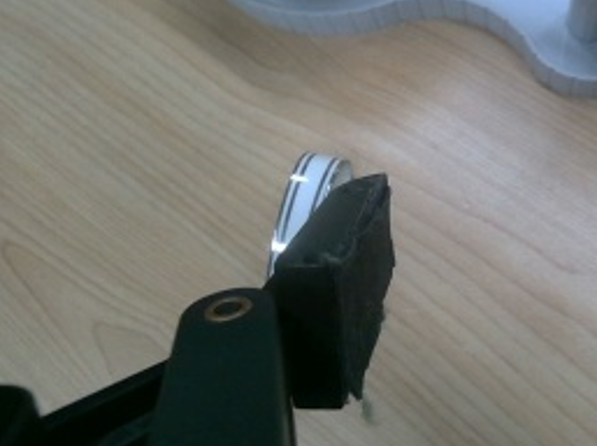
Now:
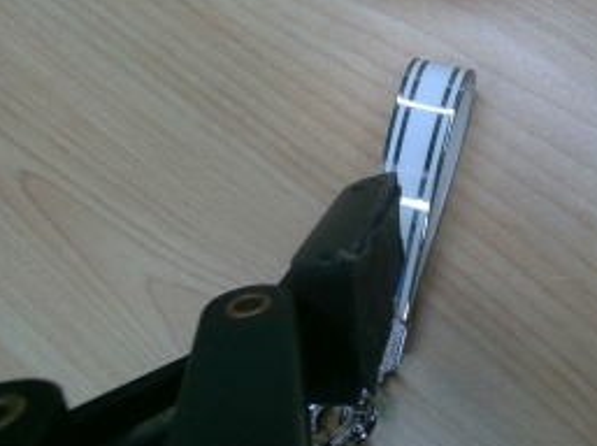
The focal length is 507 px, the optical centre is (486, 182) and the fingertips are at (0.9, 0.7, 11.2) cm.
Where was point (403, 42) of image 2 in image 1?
[305, 142]
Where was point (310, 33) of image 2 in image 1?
[238, 135]
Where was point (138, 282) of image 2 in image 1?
[86, 326]
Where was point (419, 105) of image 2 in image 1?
[306, 180]
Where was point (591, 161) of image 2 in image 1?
[437, 224]
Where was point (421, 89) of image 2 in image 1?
[308, 170]
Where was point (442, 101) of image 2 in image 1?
[322, 177]
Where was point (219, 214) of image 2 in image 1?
[158, 270]
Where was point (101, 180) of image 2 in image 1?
[67, 245]
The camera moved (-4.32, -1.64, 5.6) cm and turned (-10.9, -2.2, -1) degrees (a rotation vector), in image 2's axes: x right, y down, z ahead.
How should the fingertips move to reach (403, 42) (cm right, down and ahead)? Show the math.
In image 1: (305, 142)
Lens distortion: small
Corrected for the turn = (305, 142) rotated by (10.9, 2.2, 1) degrees = (323, 40)
Parallax in x = 323 − 403 = -80 px
Pixels from centre = 323 − 486 = -163 px
Depth = (focal length × move right − pixels from centre × move ahead) / parallax = (507 × (-4.32) − (-163) × 5.6) / (-80) = (-2190.24 − (-912.8)) / (-80) = -1277.44 / (-80) = 16.0 cm
Right of the camera = (x − centre x) × depth / focal length = (403 − 486) × 16.0 / 507 = -2.6 cm
Down from the camera = (y − centre y) × depth / focal length = (42 − 182) × 16.0 / 507 = -4.4 cm
From the fingertips = (right, down, depth) − fingertips = (-2.6, -4.4, 16.0) − (0.9, 0.7, 11.2) = (-3.5, -5.1, 4.8) cm
Between the fingers? no
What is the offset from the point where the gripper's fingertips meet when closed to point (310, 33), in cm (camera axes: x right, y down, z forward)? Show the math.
In image 1: (238, 135)
Lens distortion: small
Corrected for the turn = (238, 135) rotated by (10.9, 2.2, 1) degrees = (255, 32)
Parallax in x = 255 − 310 = -55 px
Pixels from centre = 255 − 486 = -231 px
Depth = (focal length × move right − pixels from centre × move ahead) / parallax = (507 × (-4.32) − (-231) × 5.6) / (-55) = (-2190.24 − (-1293.6)) / (-55) = -896.64 / (-55) = 16.3 cm
Right of the camera = (x − centre x) × depth / focal length = (310 − 486) × 16.3 / 507 = -5.7 cm
Down from the camera = (y − centre y) × depth / focal length = (33 − 182) × 16.3 / 507 = -4.8 cm
From the fingertips = (right, down, depth) − fingertips = (-5.7, -4.8, 16.3) − (0.9, 0.7, 11.2) = (-6.6, -5.5, 5.1) cm
Between the fingers? no
